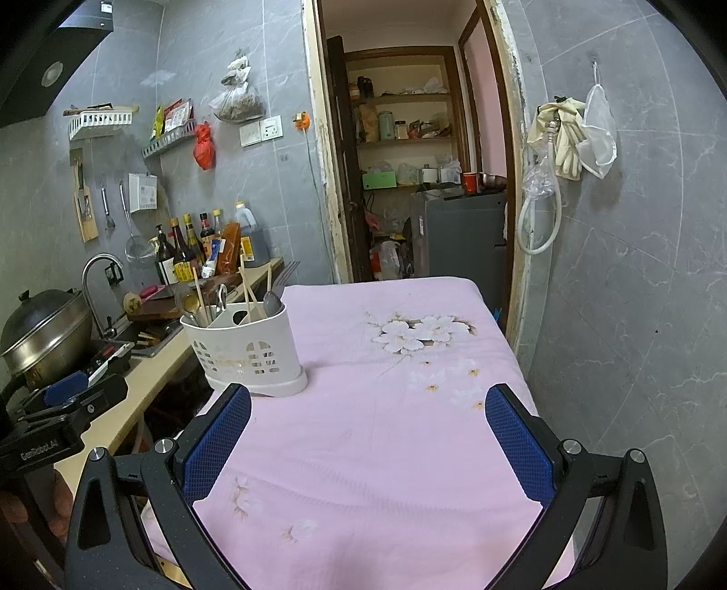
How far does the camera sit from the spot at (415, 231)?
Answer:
Approx. 165.2 centimeters.
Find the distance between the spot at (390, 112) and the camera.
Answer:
Approx. 183.2 centimeters.
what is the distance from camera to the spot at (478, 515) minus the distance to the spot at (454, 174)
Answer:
Approx. -168.6 centimeters.
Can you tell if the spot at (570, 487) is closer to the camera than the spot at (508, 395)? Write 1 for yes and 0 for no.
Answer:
1
